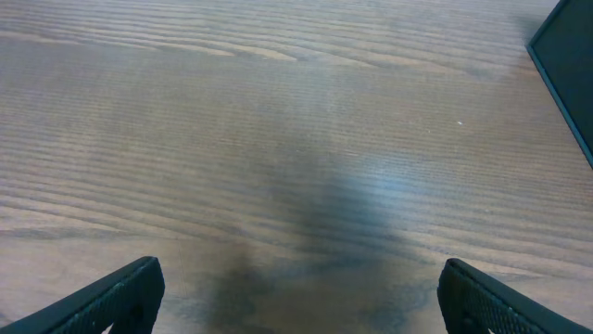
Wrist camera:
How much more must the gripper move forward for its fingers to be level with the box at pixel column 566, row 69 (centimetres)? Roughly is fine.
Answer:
The box at pixel column 566, row 69: 20 cm.
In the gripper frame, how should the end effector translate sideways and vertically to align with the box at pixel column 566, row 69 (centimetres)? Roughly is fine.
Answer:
Go 23 cm to the right and 4 cm up.
